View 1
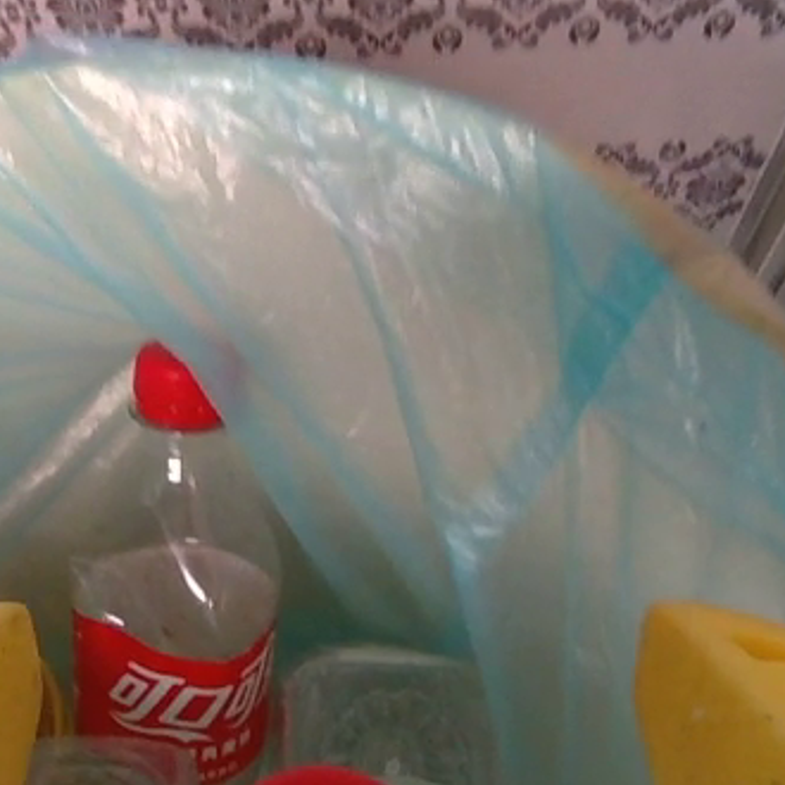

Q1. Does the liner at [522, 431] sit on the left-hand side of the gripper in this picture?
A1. no

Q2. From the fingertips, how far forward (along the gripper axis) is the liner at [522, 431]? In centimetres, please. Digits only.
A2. 11.6

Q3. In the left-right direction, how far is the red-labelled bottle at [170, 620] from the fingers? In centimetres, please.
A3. 4.6 left

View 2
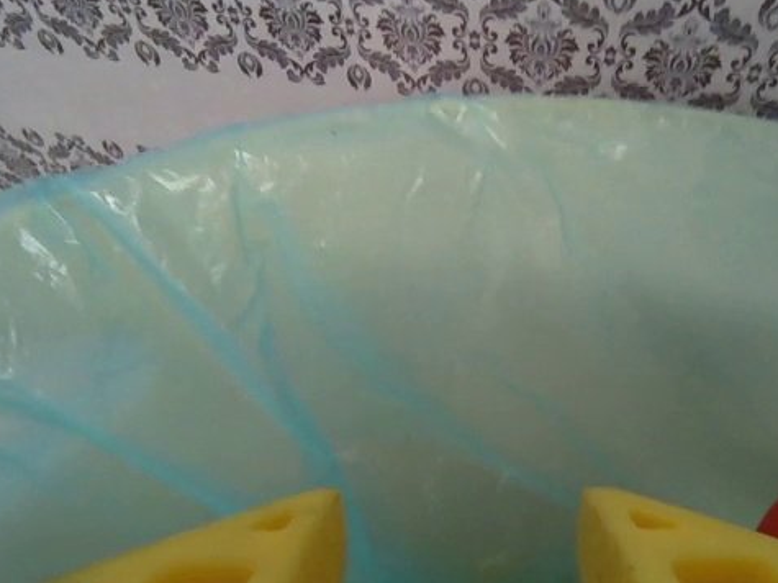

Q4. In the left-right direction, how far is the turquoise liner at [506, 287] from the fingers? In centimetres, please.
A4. 0.9 right

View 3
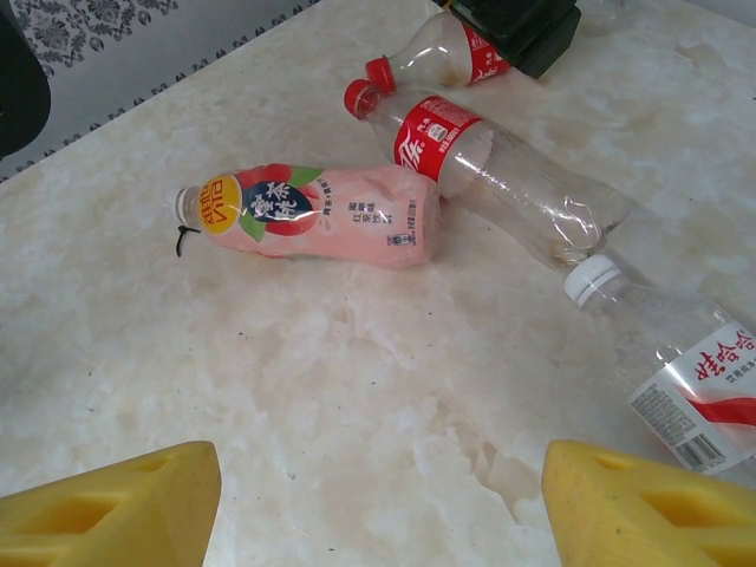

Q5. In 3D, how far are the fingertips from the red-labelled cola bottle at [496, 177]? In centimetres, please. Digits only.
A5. 26.2

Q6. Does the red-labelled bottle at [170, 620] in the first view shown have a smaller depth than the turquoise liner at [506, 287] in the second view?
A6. no

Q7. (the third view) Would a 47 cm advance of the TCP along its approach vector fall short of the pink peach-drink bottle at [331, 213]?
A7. no

